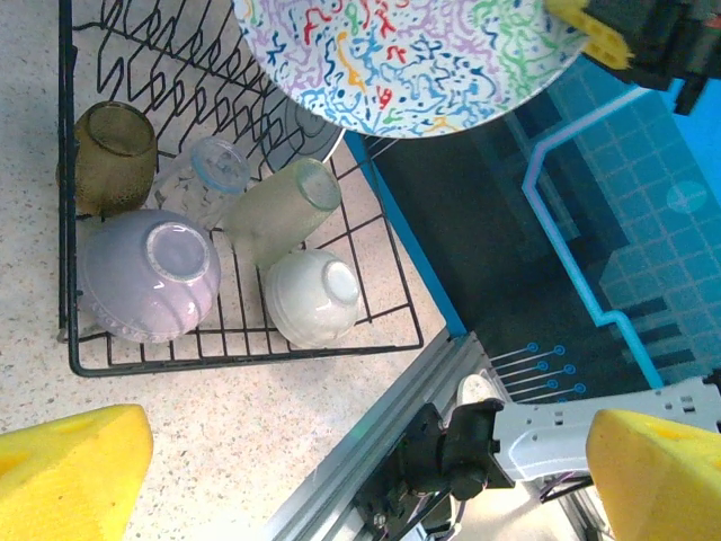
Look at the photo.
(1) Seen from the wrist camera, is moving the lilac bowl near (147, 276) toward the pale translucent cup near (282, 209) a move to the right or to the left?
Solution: right
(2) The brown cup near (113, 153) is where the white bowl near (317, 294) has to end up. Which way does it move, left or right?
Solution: left
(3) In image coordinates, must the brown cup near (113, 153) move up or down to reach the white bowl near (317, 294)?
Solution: down
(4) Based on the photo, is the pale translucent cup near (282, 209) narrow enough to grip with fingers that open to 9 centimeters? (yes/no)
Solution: yes
